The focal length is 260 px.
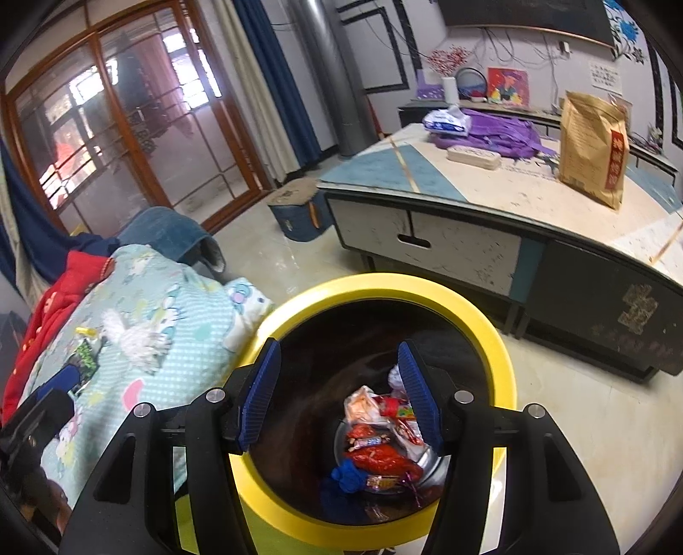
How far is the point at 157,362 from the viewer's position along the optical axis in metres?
0.19

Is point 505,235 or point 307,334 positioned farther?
point 505,235

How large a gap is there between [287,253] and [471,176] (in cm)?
97.9

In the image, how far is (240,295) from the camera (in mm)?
275

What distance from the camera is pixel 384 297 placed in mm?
284

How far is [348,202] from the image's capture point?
0.75m

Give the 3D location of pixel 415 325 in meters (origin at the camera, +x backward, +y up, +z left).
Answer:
(-0.286, -0.051, -0.087)

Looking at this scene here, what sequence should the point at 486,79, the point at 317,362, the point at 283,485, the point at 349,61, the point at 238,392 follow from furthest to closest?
the point at 349,61 → the point at 486,79 → the point at 317,362 → the point at 283,485 → the point at 238,392

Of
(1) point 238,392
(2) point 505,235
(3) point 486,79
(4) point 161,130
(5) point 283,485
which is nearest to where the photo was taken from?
(1) point 238,392

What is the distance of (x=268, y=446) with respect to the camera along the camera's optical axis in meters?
0.24

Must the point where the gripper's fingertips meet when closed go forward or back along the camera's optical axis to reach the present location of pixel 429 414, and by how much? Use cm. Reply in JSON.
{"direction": "back", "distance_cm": 5.7}

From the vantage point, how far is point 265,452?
22.7 cm

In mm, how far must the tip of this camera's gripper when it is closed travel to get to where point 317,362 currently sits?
219

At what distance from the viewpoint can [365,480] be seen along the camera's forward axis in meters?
0.30

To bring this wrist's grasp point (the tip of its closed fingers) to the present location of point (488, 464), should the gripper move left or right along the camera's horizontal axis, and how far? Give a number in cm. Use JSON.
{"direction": "right", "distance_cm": 3.6}

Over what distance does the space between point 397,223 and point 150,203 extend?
1.80 m

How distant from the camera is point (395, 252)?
0.78 m

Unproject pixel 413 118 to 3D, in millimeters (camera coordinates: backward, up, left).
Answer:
(-1475, 1091, -499)

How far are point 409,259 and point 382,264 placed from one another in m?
0.17

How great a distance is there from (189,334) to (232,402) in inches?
7.34

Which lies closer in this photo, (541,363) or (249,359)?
(249,359)

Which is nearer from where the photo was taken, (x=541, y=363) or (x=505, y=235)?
(x=505, y=235)

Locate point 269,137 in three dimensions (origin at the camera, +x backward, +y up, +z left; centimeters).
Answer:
(-174.5, 109.1, 53.3)

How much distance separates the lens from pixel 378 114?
203.5cm

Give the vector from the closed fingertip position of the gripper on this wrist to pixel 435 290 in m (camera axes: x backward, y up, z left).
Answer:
(-0.122, 0.026, -0.096)

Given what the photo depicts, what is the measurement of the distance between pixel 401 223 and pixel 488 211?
254 mm

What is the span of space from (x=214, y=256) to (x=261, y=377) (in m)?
1.06
